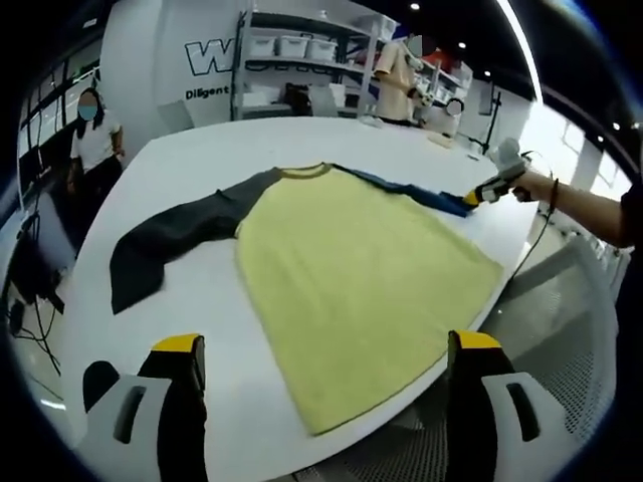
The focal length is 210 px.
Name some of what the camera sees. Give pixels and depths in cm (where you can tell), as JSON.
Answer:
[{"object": "grey mesh chair", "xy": [563, 331]}, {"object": "white table", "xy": [201, 301], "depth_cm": 19.1}, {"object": "dark grey sleeve", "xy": [171, 236], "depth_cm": 23.6}]

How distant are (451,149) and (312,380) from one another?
1444 mm

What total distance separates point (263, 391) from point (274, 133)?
2.610ft

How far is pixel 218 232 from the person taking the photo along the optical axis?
27.2cm

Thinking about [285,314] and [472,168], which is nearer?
[285,314]

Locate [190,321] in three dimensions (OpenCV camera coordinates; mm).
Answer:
(-137, 81, 171)

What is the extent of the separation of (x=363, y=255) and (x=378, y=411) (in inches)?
7.37

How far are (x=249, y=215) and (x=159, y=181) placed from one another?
30.5 centimetres

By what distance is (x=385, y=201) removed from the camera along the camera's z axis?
1.281 feet

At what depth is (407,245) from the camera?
0.988 feet

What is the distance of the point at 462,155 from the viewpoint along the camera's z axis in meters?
1.053

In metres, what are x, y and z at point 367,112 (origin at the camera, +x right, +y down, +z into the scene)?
(0.566, -1.797, 2.567)

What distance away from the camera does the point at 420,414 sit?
130 mm

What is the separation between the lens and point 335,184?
1.358 feet

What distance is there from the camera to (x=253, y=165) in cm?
45.6

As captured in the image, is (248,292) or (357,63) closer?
(248,292)

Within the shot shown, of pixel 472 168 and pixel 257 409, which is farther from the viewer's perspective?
pixel 472 168

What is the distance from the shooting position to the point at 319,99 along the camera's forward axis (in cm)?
166.9
